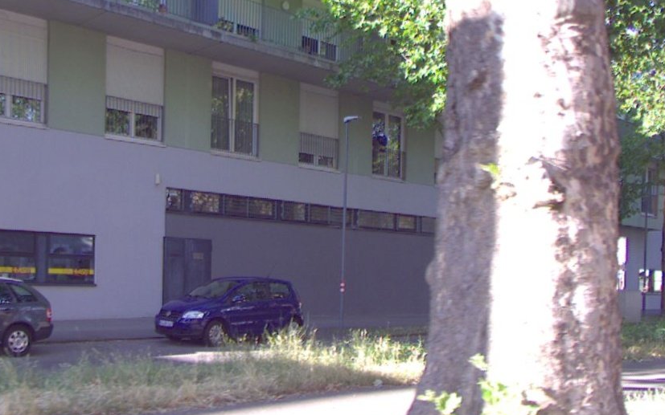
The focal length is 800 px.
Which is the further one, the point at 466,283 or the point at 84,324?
the point at 84,324

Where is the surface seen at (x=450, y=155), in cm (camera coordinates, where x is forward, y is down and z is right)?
(429, -25, 60)

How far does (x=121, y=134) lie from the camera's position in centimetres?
2259

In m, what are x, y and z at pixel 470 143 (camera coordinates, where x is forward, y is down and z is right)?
(4.16, -0.30, 0.68)

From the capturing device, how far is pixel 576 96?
13.3 feet

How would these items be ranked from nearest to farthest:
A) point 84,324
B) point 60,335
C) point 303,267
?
1. point 60,335
2. point 84,324
3. point 303,267

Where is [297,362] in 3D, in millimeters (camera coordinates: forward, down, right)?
(9314, 1759, -416)

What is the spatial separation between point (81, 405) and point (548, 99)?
511cm

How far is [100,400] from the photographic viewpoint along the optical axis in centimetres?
723

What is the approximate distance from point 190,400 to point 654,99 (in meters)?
34.4

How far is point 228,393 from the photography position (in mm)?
8119

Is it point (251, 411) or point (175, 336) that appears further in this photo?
point (175, 336)

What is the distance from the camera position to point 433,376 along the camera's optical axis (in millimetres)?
4110

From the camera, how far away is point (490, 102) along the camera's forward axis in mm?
4118

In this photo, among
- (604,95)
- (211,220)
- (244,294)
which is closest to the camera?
(604,95)

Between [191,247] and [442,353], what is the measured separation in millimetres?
20481

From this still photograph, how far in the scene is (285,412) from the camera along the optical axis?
7513 millimetres

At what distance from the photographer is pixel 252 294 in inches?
728

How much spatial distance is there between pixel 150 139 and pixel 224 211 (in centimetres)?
331

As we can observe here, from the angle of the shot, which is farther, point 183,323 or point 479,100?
point 183,323

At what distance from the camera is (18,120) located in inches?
800

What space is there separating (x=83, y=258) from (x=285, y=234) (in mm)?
6815

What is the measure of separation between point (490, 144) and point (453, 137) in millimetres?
321
